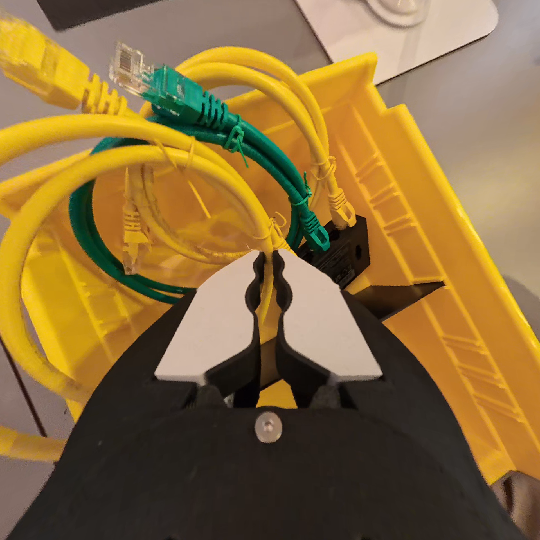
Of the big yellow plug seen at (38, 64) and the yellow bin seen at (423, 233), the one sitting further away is the yellow bin.
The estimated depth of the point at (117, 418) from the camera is 5.4 cm.
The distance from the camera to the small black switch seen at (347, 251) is 17.9 cm.
